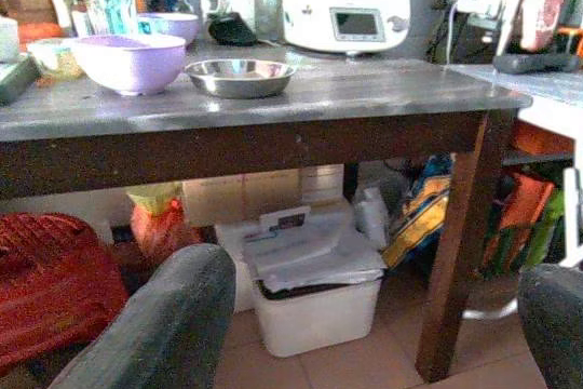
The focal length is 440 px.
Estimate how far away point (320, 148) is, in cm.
63.5
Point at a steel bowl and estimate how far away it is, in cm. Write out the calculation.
Pixel: (257, 83)
Edge pixels: (191, 78), (289, 78)
Apparent span = 289 - 191 = 98 px
True span ≈ 13.3 cm
Depth = focal length · true span / apparent span = 440 · 13.3 / 98 = 59.7 cm
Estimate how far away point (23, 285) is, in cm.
65.6
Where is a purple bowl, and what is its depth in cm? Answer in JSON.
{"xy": [133, 65], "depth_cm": 54.7}
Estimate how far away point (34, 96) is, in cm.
57.0
